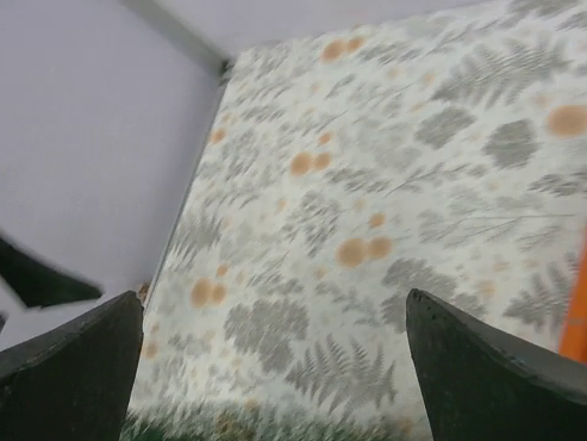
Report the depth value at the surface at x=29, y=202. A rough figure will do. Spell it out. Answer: seven hundred thirty-six millimetres
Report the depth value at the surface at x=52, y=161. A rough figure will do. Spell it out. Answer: seven hundred fifty-eight millimetres
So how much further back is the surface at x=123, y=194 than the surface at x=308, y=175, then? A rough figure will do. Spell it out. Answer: one hundred forty-six millimetres
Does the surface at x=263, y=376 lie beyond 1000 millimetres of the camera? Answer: no
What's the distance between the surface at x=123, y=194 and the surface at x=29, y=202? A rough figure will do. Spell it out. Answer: one hundred sixty-seven millimetres
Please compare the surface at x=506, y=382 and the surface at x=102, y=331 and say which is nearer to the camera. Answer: the surface at x=506, y=382
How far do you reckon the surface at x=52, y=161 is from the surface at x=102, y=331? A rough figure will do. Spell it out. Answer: seven hundred forty-five millimetres
